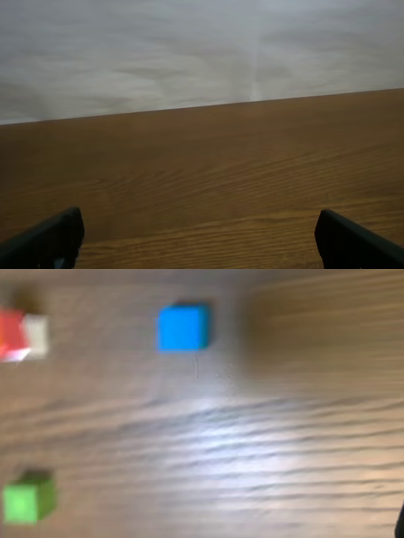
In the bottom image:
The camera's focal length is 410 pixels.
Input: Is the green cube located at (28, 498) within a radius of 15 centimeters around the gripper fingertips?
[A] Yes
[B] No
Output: B
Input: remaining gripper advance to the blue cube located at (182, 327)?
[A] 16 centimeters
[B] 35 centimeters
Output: A
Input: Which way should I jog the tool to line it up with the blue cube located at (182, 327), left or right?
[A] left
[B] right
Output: A
